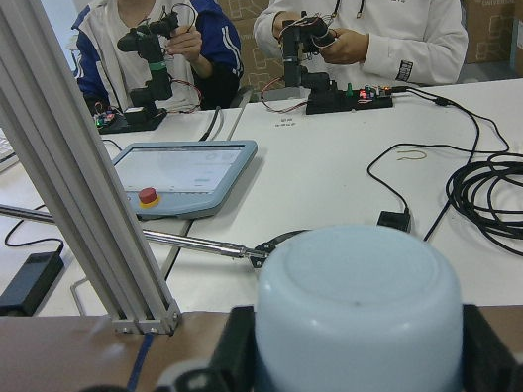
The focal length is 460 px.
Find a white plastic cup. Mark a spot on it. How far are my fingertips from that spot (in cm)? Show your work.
Where the fingertips would meet: at (353, 330), depth ≈ 16.0 cm
White plastic cup: at (360, 314), depth ≈ 11.2 cm
Ahead = object depth - fingertip depth = 11.2 - 16.0 = -4.8 cm
Right of the fingertips ≈ -0.2 cm
Down from the fingertips ≈ -2.2 cm
Straight-line distance = √(ahead² + right² + down²) = √((-4.8)² + (-0.2)² + (-2.2)²) = 5.3 cm
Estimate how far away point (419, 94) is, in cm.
104.0
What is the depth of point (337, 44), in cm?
120.2
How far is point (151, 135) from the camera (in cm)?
104.9
